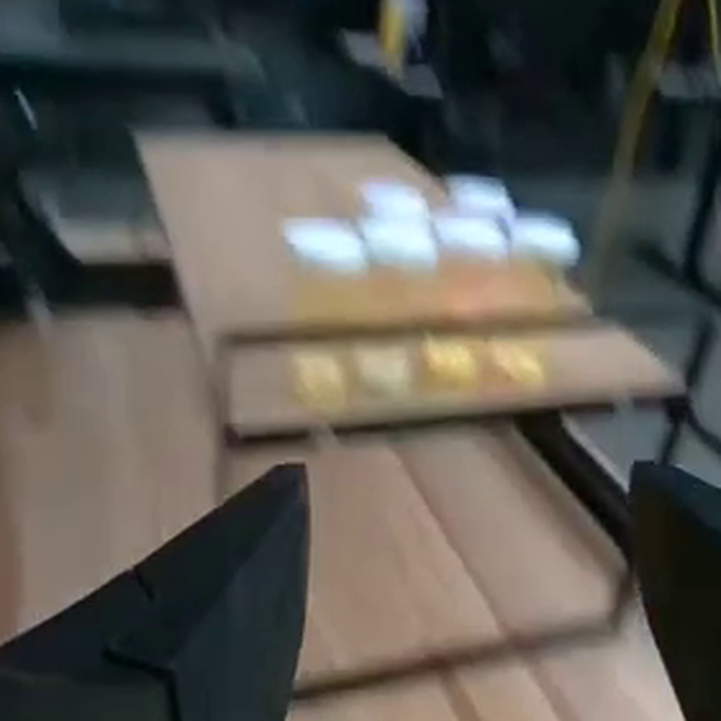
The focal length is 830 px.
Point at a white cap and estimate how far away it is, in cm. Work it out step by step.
Position in the image: (545, 234)
Edge pixels: (511, 234), (579, 244)
Apparent size = sqrt((579 - 511)**2 + (244 - 234)**2) = 69 px
Physical size ~ 2.7 cm
Distance = focal length * physical size / apparent size = 830 * 2.7 / 69 = 32.5 cm
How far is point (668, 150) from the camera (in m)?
3.953
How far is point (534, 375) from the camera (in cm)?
33.9
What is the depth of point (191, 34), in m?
1.050
